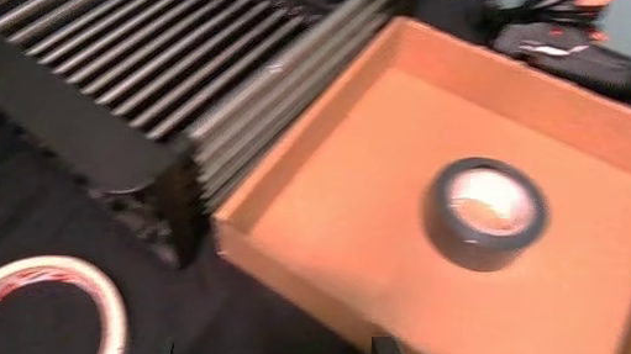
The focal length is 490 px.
**How far away from the viewer does the brown box at (540,337) sit? Measure in m. Format: JSON**
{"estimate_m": 0.242}

**What's the depth of the roll at (484,210) in this frame? Measure in m. Format: JSON**
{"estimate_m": 0.284}

**The roll at (484,210) less wide than 0.14 metres? Format: JSON**
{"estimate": true}

**Please determine how far apart the roll at (484,210) and the brown box at (540,337) are. Measure in m. Format: JSON**
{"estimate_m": 0.077}

